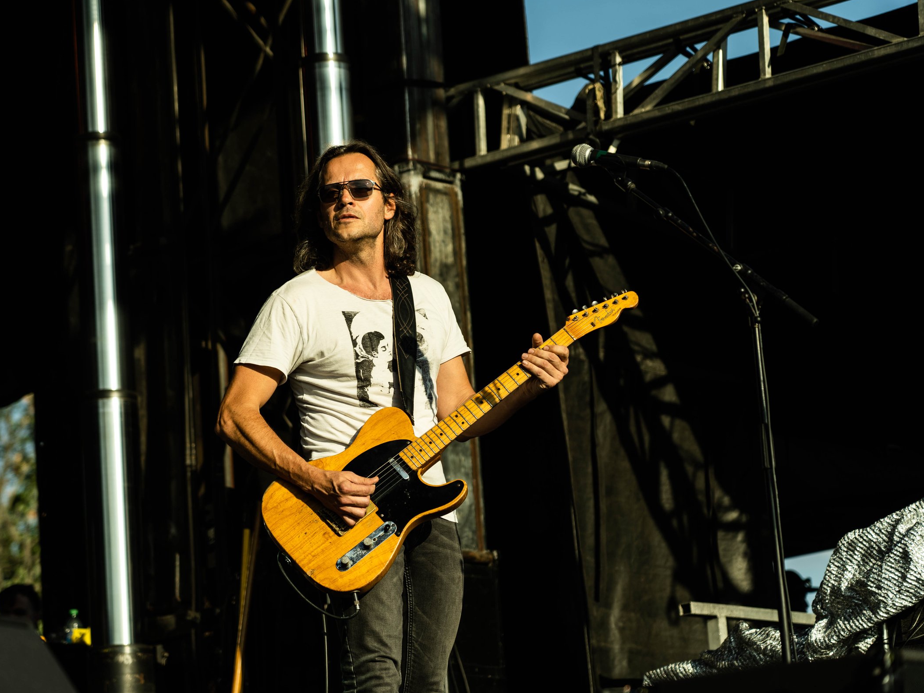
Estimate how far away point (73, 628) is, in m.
13.352
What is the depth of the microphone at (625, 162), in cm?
863.3
